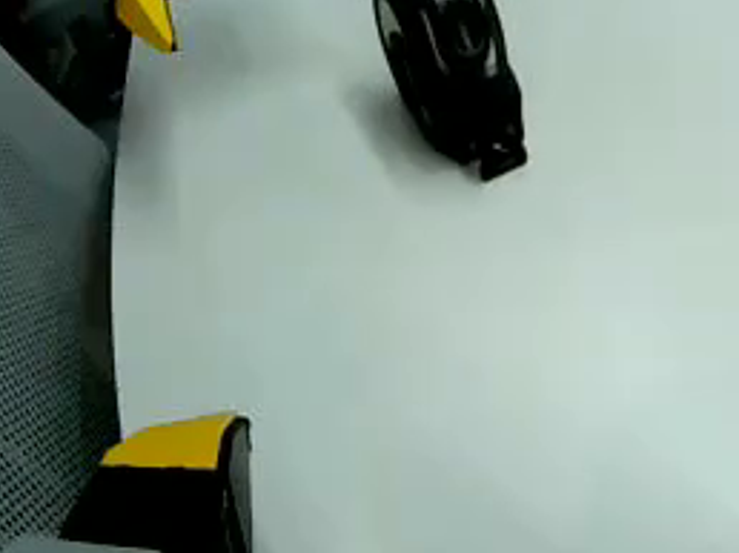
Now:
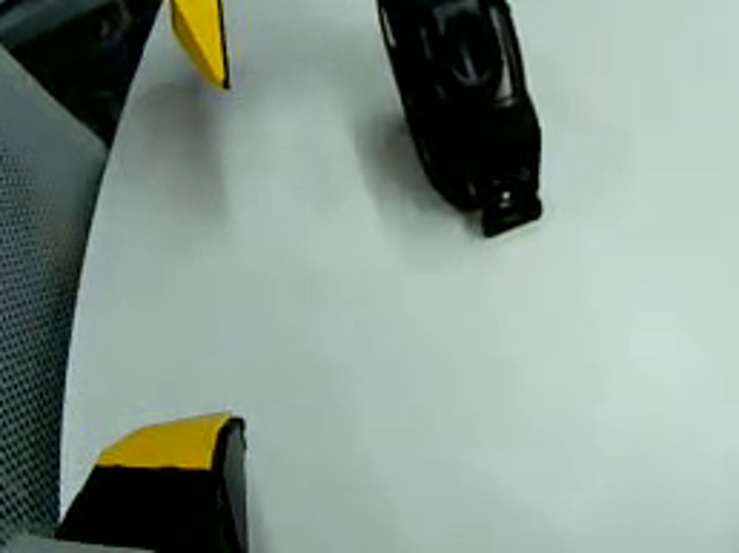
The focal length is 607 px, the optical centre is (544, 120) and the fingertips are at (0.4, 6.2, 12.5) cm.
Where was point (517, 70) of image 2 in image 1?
[500, 45]
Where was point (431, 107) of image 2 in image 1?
[431, 78]
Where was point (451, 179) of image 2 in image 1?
[450, 138]
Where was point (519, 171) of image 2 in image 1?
[506, 127]
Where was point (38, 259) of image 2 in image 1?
[62, 256]
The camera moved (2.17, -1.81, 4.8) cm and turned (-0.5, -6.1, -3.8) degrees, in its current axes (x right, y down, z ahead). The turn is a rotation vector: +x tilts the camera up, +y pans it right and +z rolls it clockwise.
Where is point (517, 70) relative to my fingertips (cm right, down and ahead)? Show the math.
In image 1: (500, 45)
Lens distortion: small
With the camera's turn undone = (500, 45) rotated by (0.5, 6.1, 3.8) degrees = (570, 39)
Shift in x = 570 - 517 = 53 px
Pixels from centre = 570 - 544 = 26 px
Depth = (focal length * move right - pixels from centre * move ahead) / shift = (607 * 2.17 - 26 * 4.8) / 53 = (1317.19 - 124.8) / 53 = 1192.39 / 53 = 22.5 cm
Right of the camera = (x - centre x) * depth / focal length = (517 - 544) * 22.5 / 607 = -1.0 cm
Down from the camera = (y - centre y) * depth / focal length = (70 - 120) * 22.5 / 607 = -1.9 cm
From the fingertips = (right, down, depth) - fingertips = (-1.0, -1.9, 22.5) - (0.4, 6.2, 12.5) = (-1.4, -8.1, 10.0) cm
If I closed now, would that point be between the fingertips? no
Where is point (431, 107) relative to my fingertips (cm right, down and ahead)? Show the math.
In image 1: (431, 78)
Lens distortion: small
With the camera's turn undone = (431, 78) rotated by (0.5, 6.1, 3.8) degrees = (500, 68)
Shift in x = 500 - 431 = 69 px
Pixels from centre = 500 - 544 = -44 px
Depth = (focal length * move right - pixels from centre * move ahead) / shift = (607 * 2.17 - (-44) * 4.8) / 69 = (1317.19 - (-211.2)) / 69 = 1528.39 / 69 = 22.2 cm
Right of the camera = (x - centre x) * depth / focal length = (431 - 544) * 22.2 / 607 = -4.1 cm
Down from the camera = (y - centre y) * depth / focal length = (107 - 120) * 22.2 / 607 = -0.5 cm
From the fingertips = (right, down, depth) - fingertips = (-4.1, -0.5, 22.2) - (0.4, 6.2, 12.5) = (-4.5, -6.7, 9.7) cm
If I closed now, would that point be between the fingertips? no
